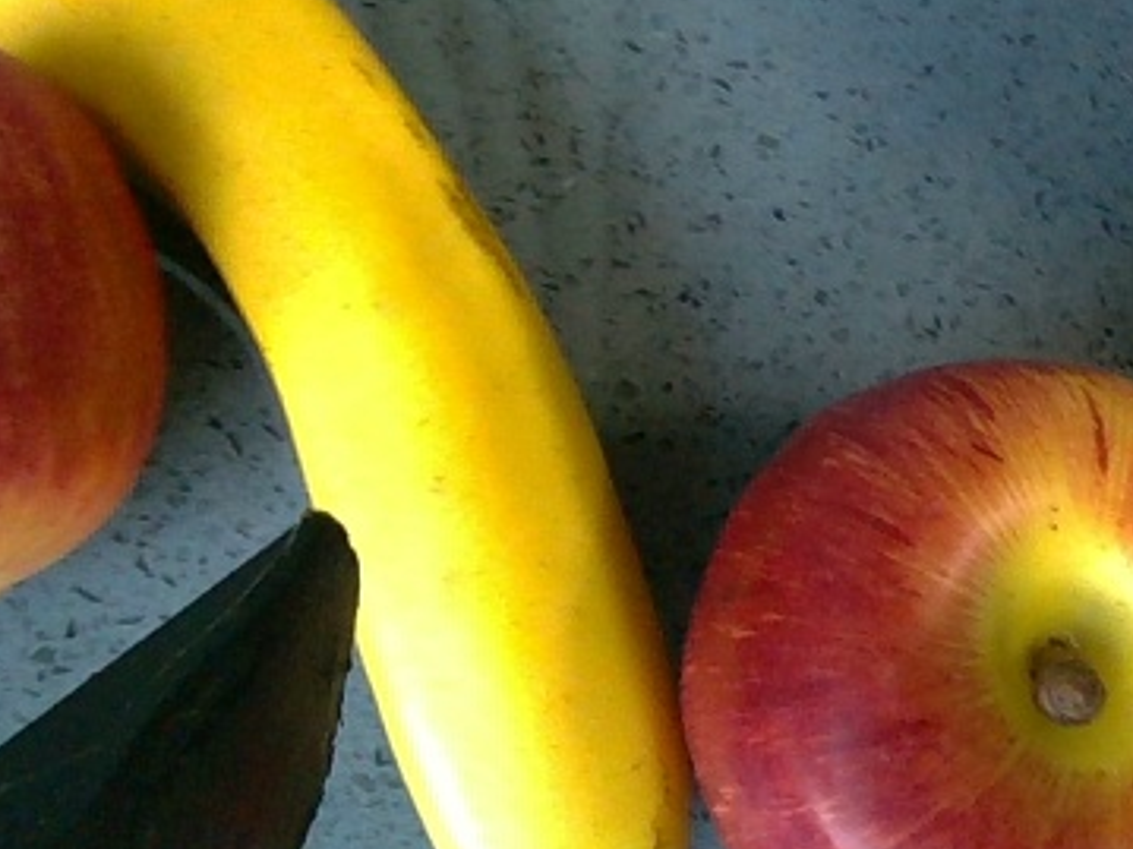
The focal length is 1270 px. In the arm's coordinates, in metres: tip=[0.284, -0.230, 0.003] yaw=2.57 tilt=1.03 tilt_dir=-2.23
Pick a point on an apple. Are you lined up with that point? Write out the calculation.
Apple: pixel (1027, 705)
Where the gripper would land if lowered vertically: (789, 635)
Offset right in the picture ≈ 0.024 m
Offset up in the picture ≈ -0.006 m
Picture right, in the arm's axes = (cos(yaw), sin(yaw)) = (cos(2.57), sin(2.57)) = (-0.841, 0.541)
Picture up, in the arm's axes = (-sin(yaw), cos(yaw)) = (-0.541, -0.841)
Move = offset right × picture right + offset up × picture up = 0.024 × (-0.841, 0.541) + (-0.006) × (-0.541, -0.841) = (-0.017, 0.018) m
New position = tip + move = (0.284, -0.230) + (-0.017, 0.018) = (0.267, -0.212) m
Distance to move = √((-0.017)² + 0.018²) = 0.025 m
Lined up (within 0.02 m)? 0.025 ≥ 0.02, so no
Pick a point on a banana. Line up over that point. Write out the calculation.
Banana: pixel (512, 654)
Where the gripper would land if lowered vertically: (789, 635)
Offset right in the picture ≈ -0.027 m
Offset up in the picture ≈ 0.003 m
Picture right, in the arm's axes = (cos(yaw), sin(yaw)) = (cos(2.57), sin(2.57)) = (-0.841, 0.541)
Picture up, in the arm's axes = (-sin(yaw), cos(yaw)) = (-0.541, -0.841)
Move = offset right × picture right + offset up × picture up = -0.027 × (-0.841, 0.541) + 0.003 × (-0.541, -0.841) = (0.021, -0.017) m
New position = tip + move = (0.284, -0.230) + (0.021, -0.017) = (0.305, -0.247) m
Distance to move = √(0.021² + (-0.017)²) = 0.027 m
Already lined up (within 0.02 m)? 0.027 ≥ 0.02, so no
